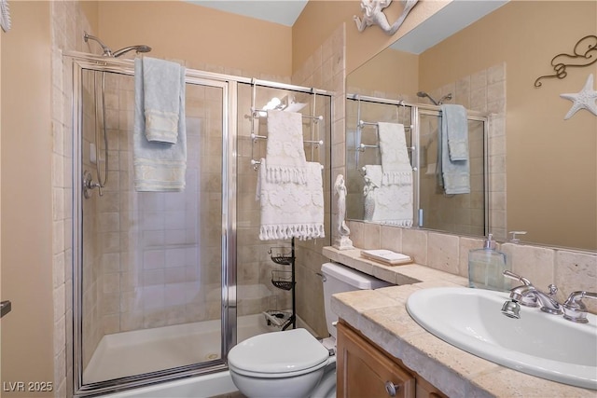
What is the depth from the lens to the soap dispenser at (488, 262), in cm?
88.4
